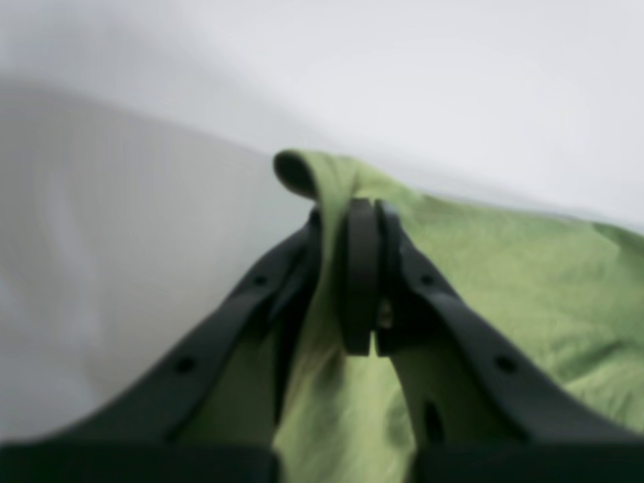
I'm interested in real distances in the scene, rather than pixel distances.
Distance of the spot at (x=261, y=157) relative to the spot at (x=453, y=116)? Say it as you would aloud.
Twelve centimetres

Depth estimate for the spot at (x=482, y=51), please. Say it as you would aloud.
Twenty-two centimetres

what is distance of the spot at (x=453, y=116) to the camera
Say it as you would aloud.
Twenty-one centimetres

